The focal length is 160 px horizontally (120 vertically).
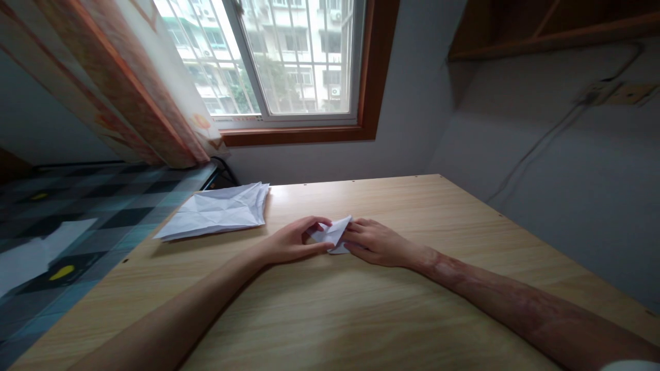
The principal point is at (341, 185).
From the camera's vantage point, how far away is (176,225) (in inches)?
14.90

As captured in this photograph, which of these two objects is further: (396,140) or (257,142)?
(396,140)

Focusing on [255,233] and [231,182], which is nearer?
[255,233]

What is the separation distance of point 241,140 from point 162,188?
50.9 cm

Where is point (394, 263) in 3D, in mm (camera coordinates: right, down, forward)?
(100, 193, 309)

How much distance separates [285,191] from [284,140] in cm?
65.7

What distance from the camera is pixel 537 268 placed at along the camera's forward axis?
315mm

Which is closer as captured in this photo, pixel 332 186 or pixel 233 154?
pixel 332 186

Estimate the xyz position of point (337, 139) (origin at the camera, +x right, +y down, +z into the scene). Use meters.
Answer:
(-0.025, -0.414, 1.089)

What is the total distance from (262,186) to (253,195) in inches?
1.80

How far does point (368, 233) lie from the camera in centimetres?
33.4

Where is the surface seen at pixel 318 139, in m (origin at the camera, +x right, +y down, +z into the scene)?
(-0.149, -0.404, 1.068)

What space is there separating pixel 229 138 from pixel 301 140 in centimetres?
42.0

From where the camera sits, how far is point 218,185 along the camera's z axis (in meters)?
0.912

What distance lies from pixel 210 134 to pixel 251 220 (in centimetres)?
81.9

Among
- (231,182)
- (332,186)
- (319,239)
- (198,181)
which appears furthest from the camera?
(231,182)

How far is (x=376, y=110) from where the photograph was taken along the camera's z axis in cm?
99.5

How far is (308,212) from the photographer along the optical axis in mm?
472

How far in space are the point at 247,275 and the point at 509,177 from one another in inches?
46.74

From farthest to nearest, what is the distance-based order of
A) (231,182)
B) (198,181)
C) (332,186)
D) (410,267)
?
1. (231,182)
2. (198,181)
3. (332,186)
4. (410,267)

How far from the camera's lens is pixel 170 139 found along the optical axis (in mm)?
728

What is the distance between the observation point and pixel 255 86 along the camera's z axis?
0.885 metres

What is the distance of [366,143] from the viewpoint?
113.9 cm
